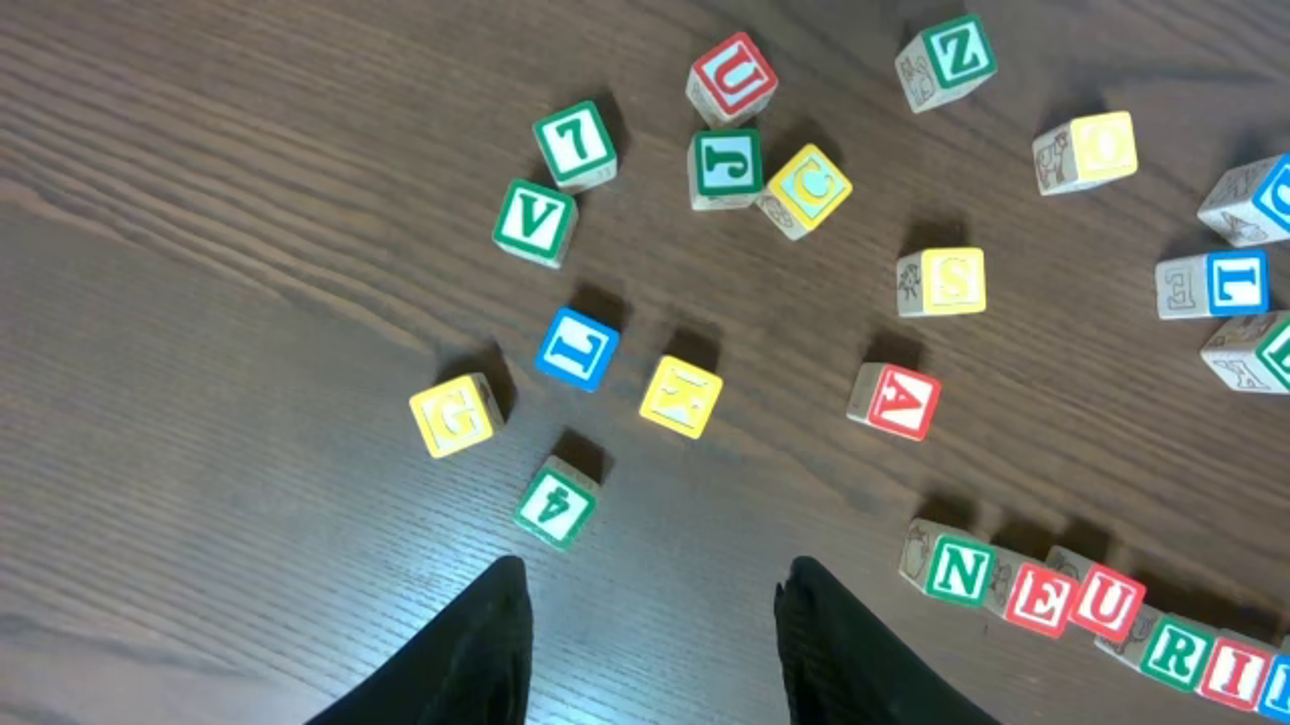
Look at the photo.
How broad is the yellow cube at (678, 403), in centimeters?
Approx. 3.0 centimeters

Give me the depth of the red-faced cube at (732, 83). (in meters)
Approx. 0.298 meters

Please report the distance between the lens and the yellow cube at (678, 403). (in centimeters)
Approx. 30.0 centimeters

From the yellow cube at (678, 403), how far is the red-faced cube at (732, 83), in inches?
Approx. 5.8 inches

